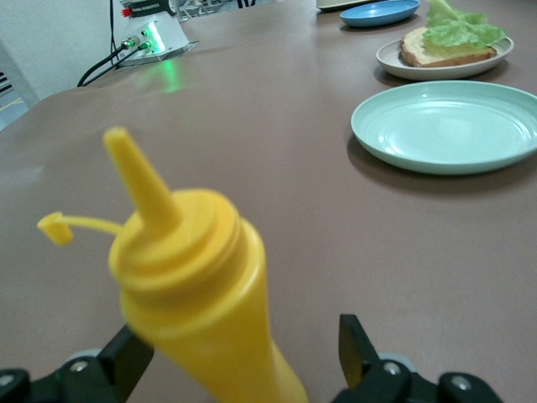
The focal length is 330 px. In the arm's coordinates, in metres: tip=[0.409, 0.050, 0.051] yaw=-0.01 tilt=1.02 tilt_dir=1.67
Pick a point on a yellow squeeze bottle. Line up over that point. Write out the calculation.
Yellow squeeze bottle: pixel (187, 259)
Going straight down, the gripper lands at: (272, 373)
Error right in the picture ≈ 0.008 m, ignoring height (the point only appears left of the landing spot because of the viewpoint)
Error up in the picture ≈ -0.039 m, ignoring height (the point only appears above the landing spot because of the viewpoint)
Picture right, in the arm's axes = (cos(yaw), sin(yaw)) = (cos(-0.01), sin(-0.01)) = (1.000, -0.010)
Picture up, in the arm's axes = (-sin(yaw), cos(yaw)) = (0.010, 1.000)
Move = error right · picture right + error up · picture up = 0.008 · (1.000, -0.010) + (-0.039) · (0.010, 1.000) = (0.008, -0.039) m
New position = tip + move = (0.409, 0.050) + (0.008, -0.039) = (0.417, 0.011) m
Length of the move = √(0.008² + (-0.039)²) = 0.040 m
Lined up already (within 0.02 m)? 0.040 ≥ 0.02, so no
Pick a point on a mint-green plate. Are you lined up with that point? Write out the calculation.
Mint-green plate: pixel (440, 128)
Going straight down, the gripper lands at: (272, 373)
Error right in the picture ≈ 0.206 m
Error up in the picture ≈ 0.250 m
Picture right, in the arm's axes = (cos(yaw), sin(yaw)) = (cos(-0.01), sin(-0.01)) = (1.000, -0.010)
Picture up, in the arm's axes = (-sin(yaw), cos(yaw)) = (0.010, 1.000)
Move = error right · picture right + error up · picture up = 0.206 · (1.000, -0.010) + 0.250 · (0.010, 1.000) = (0.208, 0.248) m
New position = tip + move = (0.409, 0.050) + (0.208, 0.248) = (0.617, 0.298) m
Length of the move = √(0.208² + 0.248²) = 0.324 m
Lined up (within 0.02 m)? 0.324 ≥ 0.02, so no
